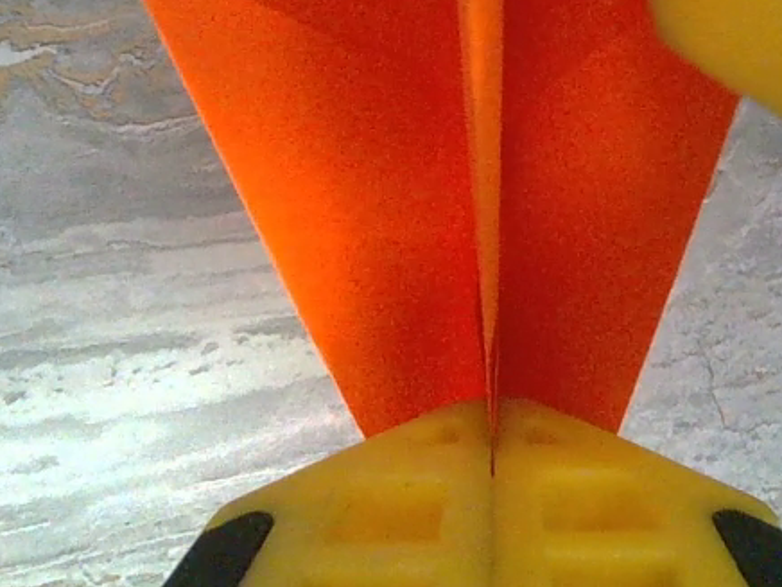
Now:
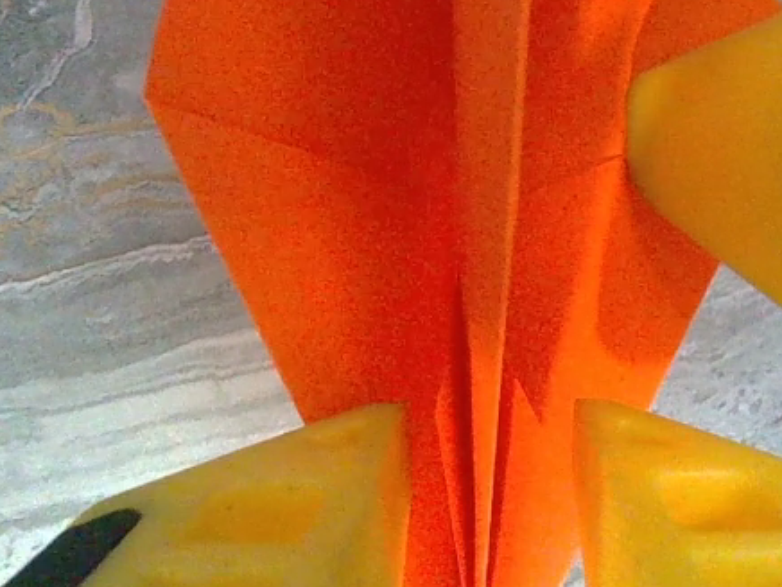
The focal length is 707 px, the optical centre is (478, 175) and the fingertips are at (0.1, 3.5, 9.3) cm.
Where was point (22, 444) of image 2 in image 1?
[130, 274]
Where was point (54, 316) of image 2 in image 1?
[166, 160]
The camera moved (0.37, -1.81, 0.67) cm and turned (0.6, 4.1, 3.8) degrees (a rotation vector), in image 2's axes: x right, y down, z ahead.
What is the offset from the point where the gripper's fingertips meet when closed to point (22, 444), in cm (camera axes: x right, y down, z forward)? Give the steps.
In image 1: (130, 274)
Lens distortion: small
Corrected for the turn = (130, 274) rotated by (-0.6, -4.1, -3.8) degrees = (72, 311)
Shift in y = 311 - 444 = -133 px
Pixels from centre = 311 - 175 = 136 px
Depth = (focal length * move down - pixels from centre * move ahead) / shift = (707 * (-1.81) - 136 * 0.67) / (-133) = (-1279.67 - 91.12) / (-133) = -1370.79 / (-133) = 10.3 cm
Right of the camera ≈ -6.8 cm
Down from the camera ≈ 4.0 cm
Offset = (right, down, depth) - fingertips = (-6.8, 4.0, 10.3) - (0.1, 3.5, 9.3) = (-6.9, 0.5, 1.0) cm
Would closing now pinch that exact spot? no
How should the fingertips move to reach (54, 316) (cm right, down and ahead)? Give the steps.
In image 1: (166, 160)
Lens distortion: small
Corrected for the turn = (166, 160) rotated by (-0.6, -4.1, -3.8) degrees = (103, 190)
Shift in y = 190 - 316 = -126 px
Pixels from centre = 190 - 175 = 15 px
Depth = (focal length * move down - pixels from centre * move ahead) / shift = (707 * (-1.81) - 15 * 0.67) / (-126) = (-1279.67 - 10.05) / (-126) = -1289.72 / (-126) = 10.2 cm
Right of the camera = (x - centre x) * depth / focal length = (54 - 478) * 10.2 / 707 = -6.1 cm
Down from the camera = (y - centre y) * depth / focal length = (316 - 175) * 10.2 / 707 = 2.0 cm
Offset = (right, down, depth) - fingertips = (-6.1, 2.0, 10.2) - (0.1, 3.5, 9.3) = (-6.2, -1.5, 0.9) cm
Would closing now pinch that exact spot? no
